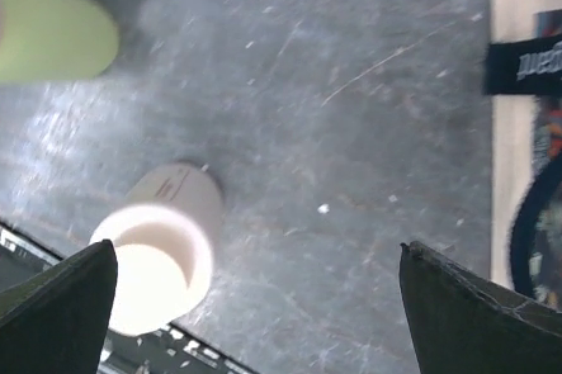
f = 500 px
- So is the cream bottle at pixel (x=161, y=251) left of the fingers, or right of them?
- Left.
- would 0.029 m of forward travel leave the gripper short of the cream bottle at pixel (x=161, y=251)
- Yes.
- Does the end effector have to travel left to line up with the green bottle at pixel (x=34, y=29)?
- Yes.
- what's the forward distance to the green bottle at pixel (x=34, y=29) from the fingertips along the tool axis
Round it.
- 13 cm.
